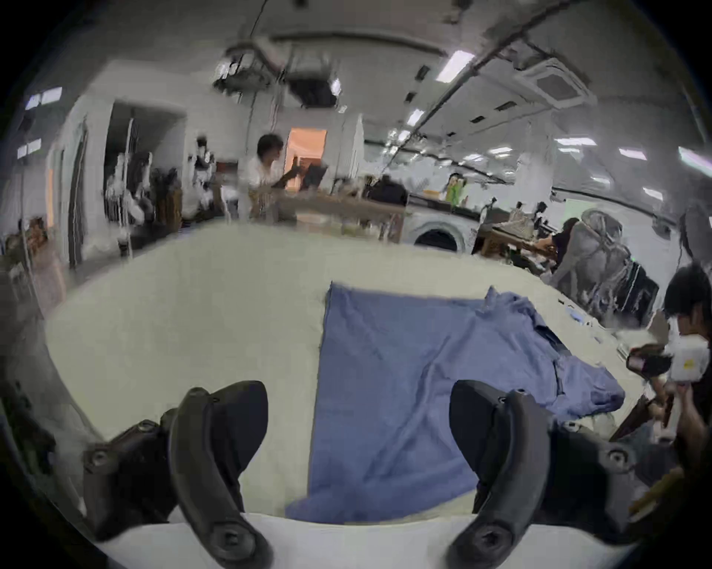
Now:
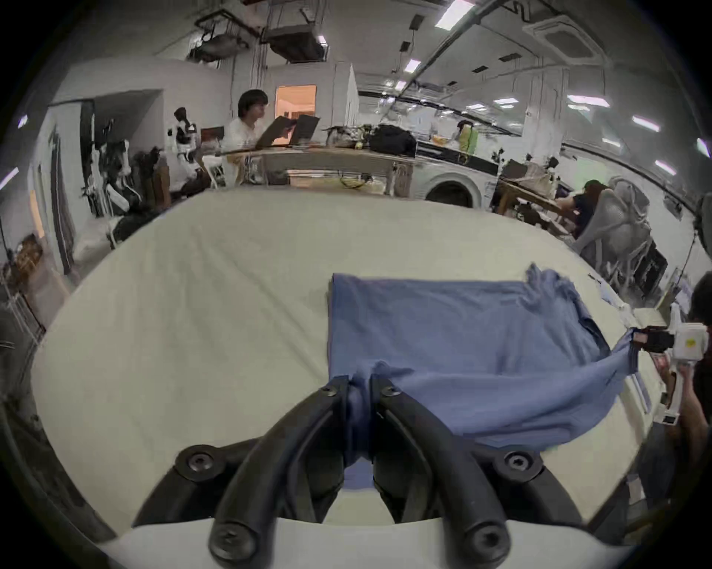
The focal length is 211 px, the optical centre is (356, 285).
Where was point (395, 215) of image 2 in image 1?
[384, 253]
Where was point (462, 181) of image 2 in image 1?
[448, 228]
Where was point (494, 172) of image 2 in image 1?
[477, 220]
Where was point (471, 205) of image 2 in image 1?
[455, 249]
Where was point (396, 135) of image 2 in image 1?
[393, 186]
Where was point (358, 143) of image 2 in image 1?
[359, 193]
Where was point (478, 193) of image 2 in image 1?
[462, 239]
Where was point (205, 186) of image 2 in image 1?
[215, 216]
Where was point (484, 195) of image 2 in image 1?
[467, 240]
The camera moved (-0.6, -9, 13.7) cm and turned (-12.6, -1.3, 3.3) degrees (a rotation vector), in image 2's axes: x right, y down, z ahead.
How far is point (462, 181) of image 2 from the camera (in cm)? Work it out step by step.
Match in image 1: (448, 228)
Lens distortion: too large to triangulate
Depth by eye: about 110.2 cm
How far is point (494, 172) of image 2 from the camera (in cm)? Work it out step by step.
Match in image 1: (477, 220)
Lens distortion: too large to triangulate
Depth by eye: about 104.0 cm
